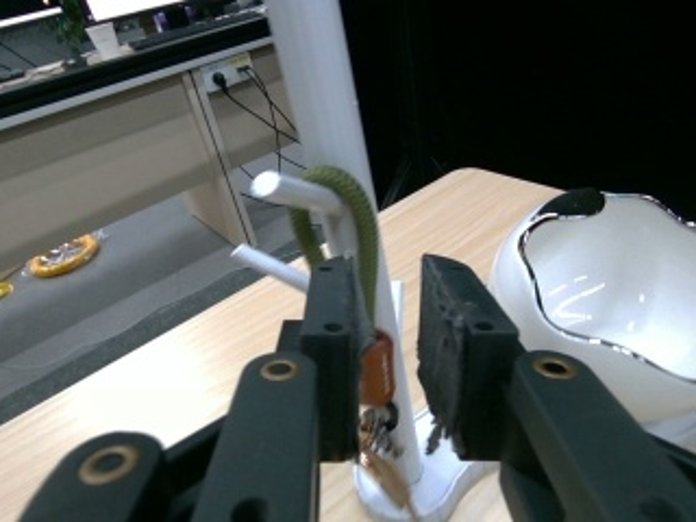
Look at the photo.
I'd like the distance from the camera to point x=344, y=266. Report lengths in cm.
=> It's 10.5 centimetres away.
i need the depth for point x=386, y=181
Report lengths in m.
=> About 1.589 metres.
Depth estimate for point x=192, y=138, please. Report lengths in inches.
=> Depth: 64.5 inches.
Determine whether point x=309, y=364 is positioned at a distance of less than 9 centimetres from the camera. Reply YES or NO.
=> YES
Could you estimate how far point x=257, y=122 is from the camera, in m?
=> 1.733 metres from the camera.
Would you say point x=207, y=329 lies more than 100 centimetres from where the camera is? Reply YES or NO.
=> NO
